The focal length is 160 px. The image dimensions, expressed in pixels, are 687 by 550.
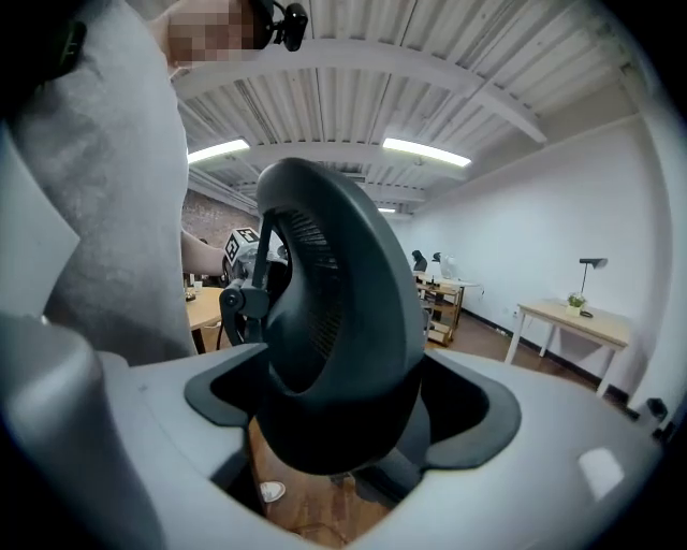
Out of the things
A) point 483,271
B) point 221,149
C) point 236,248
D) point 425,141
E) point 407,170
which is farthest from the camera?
point 407,170

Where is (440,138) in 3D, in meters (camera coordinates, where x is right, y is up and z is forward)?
(1.405, 1.967, 1.803)

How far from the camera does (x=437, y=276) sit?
188.7 cm

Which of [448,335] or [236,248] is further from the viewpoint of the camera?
[448,335]

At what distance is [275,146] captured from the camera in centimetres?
213.0

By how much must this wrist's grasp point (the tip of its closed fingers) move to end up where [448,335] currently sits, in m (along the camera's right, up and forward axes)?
(1.232, -0.727, 1.578)

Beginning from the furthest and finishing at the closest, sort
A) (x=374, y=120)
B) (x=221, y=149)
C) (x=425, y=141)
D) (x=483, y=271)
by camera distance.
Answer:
(x=483, y=271) → (x=425, y=141) → (x=374, y=120) → (x=221, y=149)

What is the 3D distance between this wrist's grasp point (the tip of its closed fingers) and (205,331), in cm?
256.2

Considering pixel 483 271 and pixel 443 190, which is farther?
pixel 443 190

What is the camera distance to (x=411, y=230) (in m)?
4.922

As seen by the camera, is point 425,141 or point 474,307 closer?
point 425,141

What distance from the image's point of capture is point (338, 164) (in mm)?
2935

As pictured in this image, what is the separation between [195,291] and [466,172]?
429.2cm

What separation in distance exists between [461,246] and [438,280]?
153.3 cm

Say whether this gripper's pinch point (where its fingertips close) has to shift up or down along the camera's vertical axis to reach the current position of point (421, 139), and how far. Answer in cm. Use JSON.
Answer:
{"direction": "up", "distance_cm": 203.5}

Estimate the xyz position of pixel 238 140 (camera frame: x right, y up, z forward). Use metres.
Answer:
(-1.166, 1.423, 1.292)

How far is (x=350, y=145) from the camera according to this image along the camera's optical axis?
2.200 m

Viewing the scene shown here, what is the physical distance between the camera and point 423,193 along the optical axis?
3.878 meters

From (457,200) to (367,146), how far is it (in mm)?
2129

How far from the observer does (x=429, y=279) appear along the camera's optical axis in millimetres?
1935

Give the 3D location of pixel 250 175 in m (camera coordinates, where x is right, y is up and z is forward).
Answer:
(-2.201, 2.199, 3.129)

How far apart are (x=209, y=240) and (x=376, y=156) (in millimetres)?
3842

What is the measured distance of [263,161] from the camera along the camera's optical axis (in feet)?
7.358

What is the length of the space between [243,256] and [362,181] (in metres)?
3.335

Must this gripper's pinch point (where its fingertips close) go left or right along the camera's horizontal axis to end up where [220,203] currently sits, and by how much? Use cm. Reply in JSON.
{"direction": "left", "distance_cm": 308.8}

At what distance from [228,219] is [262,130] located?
2.686m

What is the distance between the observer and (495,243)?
2.006 metres
